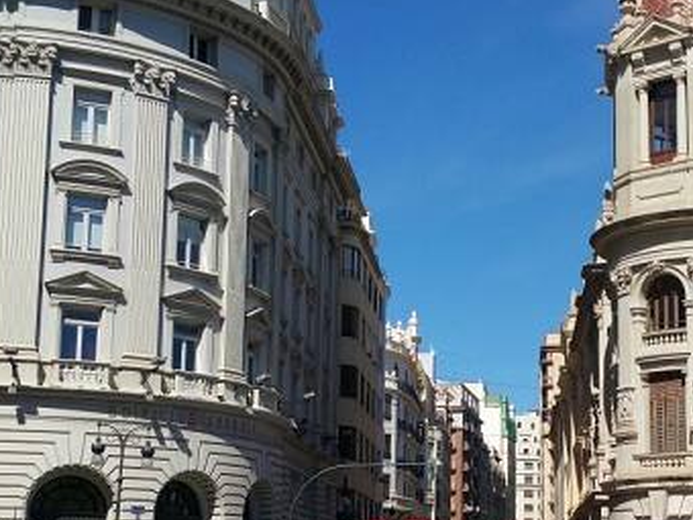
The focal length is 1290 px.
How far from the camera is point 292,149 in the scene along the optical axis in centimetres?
5197

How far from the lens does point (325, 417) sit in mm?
61930

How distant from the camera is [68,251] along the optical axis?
132 ft

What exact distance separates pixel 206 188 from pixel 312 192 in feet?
51.3

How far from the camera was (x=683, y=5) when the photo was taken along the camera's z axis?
44206 mm

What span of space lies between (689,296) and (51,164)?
804 inches

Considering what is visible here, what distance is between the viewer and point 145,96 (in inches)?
1658

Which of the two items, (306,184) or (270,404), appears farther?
(306,184)

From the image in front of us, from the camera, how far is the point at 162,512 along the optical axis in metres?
40.4

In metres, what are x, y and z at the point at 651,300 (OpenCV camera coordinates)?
(10.21, 1.34, 42.56)

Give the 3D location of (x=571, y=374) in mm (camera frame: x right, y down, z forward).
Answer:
(11837, 5992, 67020)

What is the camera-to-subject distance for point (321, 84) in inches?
2388

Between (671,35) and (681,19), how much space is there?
72 cm

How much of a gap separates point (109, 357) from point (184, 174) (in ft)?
21.6

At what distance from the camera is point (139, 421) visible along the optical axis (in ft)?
131

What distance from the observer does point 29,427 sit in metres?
38.8

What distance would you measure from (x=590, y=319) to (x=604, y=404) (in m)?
7.43

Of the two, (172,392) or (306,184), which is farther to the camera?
(306,184)

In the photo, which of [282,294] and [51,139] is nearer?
[51,139]

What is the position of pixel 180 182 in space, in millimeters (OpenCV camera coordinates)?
(-5259, -2452, 42551)

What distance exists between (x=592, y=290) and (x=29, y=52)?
24.4 meters
